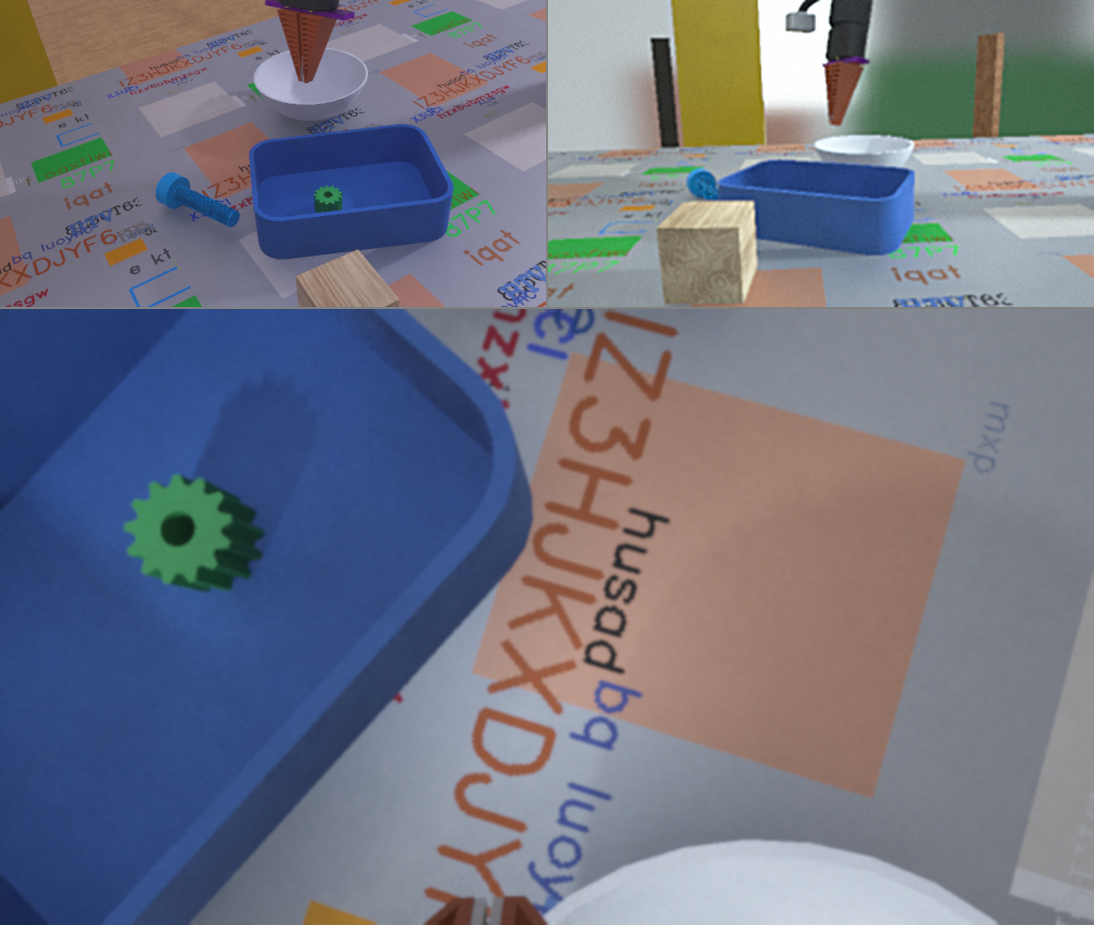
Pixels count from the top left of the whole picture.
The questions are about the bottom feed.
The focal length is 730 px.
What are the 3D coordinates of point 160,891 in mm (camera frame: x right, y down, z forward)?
(-86, 61, 160)

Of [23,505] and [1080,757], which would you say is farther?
[23,505]

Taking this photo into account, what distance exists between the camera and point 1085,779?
0.20 metres

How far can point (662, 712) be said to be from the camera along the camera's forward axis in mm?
210

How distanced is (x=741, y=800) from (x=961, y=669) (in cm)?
7.3

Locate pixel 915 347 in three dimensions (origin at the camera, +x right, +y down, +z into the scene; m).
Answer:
(0.109, -0.080, 0.215)

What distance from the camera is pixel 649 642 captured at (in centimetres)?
21.2

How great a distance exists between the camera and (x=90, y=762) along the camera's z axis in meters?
0.21

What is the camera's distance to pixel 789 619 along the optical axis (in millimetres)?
210

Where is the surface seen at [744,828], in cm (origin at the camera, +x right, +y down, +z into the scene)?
(5.6, 6.0, 20.6)

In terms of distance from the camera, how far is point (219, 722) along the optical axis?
21.4cm

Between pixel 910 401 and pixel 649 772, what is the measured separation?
5.24 inches

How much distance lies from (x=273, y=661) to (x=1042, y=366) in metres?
0.24

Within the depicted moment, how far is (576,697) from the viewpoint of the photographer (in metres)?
0.21

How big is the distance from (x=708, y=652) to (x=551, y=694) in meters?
0.05

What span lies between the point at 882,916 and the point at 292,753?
0.14 meters

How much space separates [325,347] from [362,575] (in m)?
0.07

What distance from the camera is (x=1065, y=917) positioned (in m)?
0.20

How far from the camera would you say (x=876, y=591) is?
210mm
